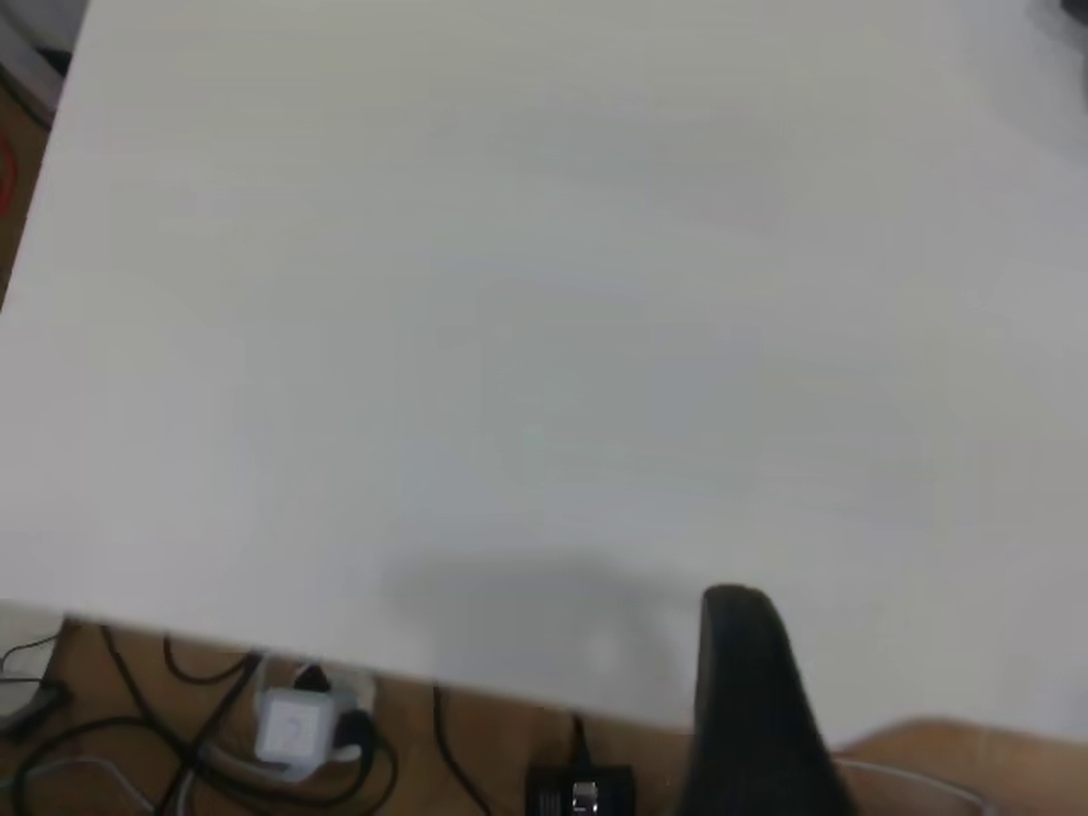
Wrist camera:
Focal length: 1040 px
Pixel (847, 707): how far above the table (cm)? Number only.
0
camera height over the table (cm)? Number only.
47
